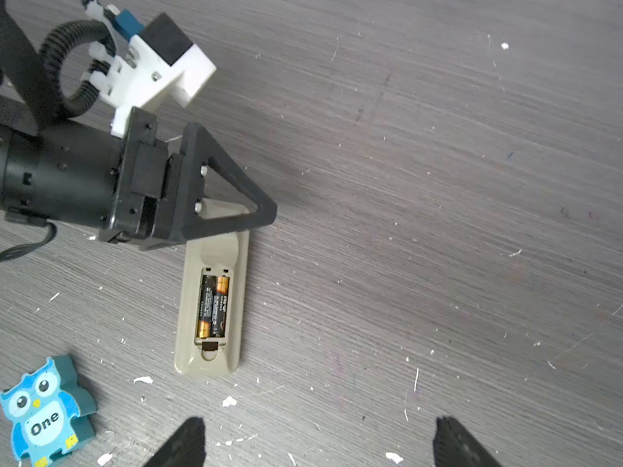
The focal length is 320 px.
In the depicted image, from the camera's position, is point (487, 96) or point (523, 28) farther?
point (523, 28)

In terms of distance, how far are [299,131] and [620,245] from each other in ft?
1.01

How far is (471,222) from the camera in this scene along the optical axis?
0.943 ft

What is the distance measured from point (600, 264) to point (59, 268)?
486 millimetres

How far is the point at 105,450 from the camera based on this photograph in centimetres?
25.5

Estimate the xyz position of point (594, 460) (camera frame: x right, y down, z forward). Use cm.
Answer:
(21.5, 16.1, 22.7)

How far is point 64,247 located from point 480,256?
1.257ft

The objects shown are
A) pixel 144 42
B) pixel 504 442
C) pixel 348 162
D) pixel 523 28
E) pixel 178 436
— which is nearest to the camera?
pixel 178 436

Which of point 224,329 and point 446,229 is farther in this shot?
point 446,229

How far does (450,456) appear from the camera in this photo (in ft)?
0.26

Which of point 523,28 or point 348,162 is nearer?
point 348,162

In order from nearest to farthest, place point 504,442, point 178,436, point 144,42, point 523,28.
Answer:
1. point 178,436
2. point 144,42
3. point 504,442
4. point 523,28

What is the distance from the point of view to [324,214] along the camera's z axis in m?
0.30

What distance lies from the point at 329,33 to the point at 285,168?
0.16 m

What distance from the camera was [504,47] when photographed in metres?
0.34

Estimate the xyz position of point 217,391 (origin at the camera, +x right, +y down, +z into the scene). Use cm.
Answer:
(-7.8, 12.3, 26.2)

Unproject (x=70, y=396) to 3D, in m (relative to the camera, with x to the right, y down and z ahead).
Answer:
(-0.189, 0.121, 0.252)

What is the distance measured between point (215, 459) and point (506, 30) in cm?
47.8

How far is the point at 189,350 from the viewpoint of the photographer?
253 millimetres

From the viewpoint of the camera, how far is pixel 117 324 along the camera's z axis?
28.4 centimetres

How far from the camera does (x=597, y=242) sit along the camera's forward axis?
274 millimetres

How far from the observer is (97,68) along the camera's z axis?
8.09 inches

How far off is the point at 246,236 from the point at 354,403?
16.2cm
